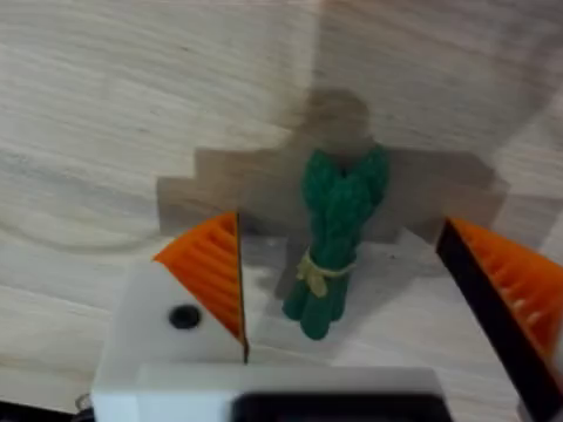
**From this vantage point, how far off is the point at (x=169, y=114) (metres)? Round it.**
0.17

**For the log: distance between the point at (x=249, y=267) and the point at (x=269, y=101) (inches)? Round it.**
3

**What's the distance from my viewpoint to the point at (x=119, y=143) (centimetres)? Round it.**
17

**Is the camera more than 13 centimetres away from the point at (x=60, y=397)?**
Yes

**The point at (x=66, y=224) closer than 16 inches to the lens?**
Yes

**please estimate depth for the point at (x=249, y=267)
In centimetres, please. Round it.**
22

